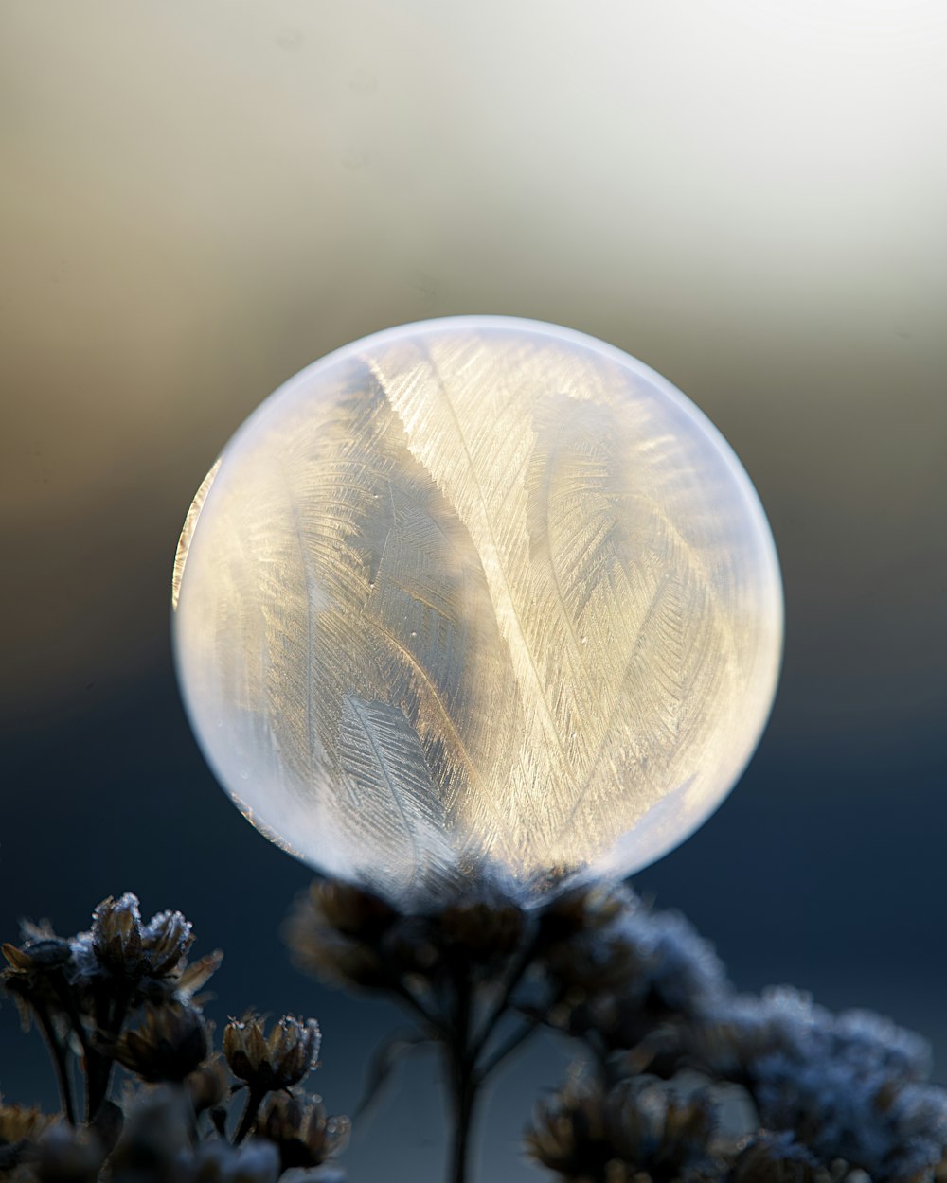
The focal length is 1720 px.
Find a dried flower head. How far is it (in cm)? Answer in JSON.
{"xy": [342, 936], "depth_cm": 11.0}
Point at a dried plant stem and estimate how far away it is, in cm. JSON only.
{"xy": [57, 1060], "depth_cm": 9.4}
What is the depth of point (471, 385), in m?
0.088
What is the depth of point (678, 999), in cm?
11.2
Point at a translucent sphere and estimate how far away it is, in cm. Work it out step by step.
Position in the image: (477, 610)
Edge pixels: (174, 610), (780, 610)
Apparent size = 780 - 174 = 606 px
Physical size: about 3.1 cm
Distance from the camera = focal length * physical size / apparent size = 1720 * 3.1 / 606 = 8.8 cm
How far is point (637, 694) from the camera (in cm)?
8.8
